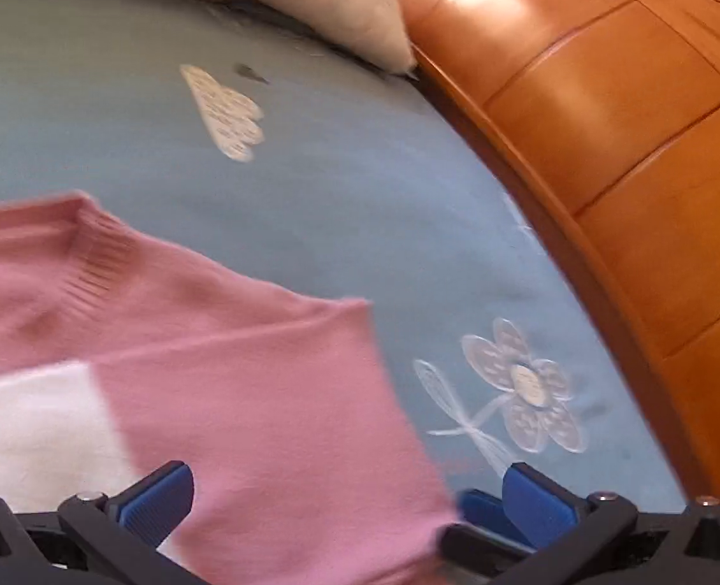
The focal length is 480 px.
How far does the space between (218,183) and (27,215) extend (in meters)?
0.142

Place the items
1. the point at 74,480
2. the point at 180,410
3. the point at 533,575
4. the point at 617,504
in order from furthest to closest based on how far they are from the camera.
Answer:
1. the point at 180,410
2. the point at 74,480
3. the point at 617,504
4. the point at 533,575

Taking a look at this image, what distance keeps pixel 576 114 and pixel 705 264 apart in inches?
12.35

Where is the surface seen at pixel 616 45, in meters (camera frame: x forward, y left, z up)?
(0.651, -0.435, 0.440)

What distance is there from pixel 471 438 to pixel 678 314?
487mm

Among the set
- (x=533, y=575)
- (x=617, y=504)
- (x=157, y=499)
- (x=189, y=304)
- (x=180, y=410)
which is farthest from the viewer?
(x=189, y=304)

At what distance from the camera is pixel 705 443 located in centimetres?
53.8

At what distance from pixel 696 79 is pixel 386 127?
53.9 cm

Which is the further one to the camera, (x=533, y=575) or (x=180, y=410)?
(x=180, y=410)

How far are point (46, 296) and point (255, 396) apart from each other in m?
0.103

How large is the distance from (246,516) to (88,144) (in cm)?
23.3

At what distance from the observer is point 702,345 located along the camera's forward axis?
1.837 ft

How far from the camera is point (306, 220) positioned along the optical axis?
1.118ft

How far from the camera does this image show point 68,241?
7.47 inches

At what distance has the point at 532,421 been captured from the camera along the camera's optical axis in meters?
0.375

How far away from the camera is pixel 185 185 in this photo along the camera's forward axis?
28.2cm

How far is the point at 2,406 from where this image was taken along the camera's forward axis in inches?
4.98

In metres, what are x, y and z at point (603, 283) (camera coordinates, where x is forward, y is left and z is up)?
(0.650, -0.364, 0.023)

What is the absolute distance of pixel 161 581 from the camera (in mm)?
60

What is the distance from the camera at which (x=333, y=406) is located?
229 mm

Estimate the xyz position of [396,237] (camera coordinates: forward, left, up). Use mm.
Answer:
(412, -32, 48)

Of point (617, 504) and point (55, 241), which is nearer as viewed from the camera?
point (617, 504)

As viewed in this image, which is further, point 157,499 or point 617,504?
point 157,499
